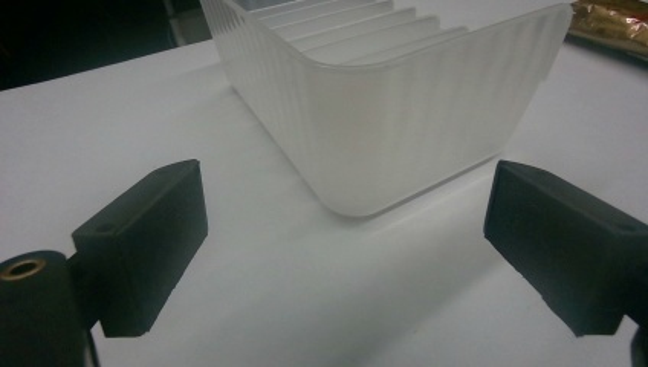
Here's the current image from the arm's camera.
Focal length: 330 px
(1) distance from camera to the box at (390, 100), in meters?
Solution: Somewhere near 0.127 meters.
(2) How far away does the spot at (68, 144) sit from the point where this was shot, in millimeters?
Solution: I'd say 258 millimeters.
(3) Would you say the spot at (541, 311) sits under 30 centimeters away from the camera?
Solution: yes
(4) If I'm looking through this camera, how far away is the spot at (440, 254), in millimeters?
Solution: Somewhere near 166 millimeters.
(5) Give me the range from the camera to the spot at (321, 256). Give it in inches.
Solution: Roughly 6.6 inches from the viewpoint.
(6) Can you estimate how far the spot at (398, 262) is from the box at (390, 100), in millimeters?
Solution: The distance is about 80 millimeters.
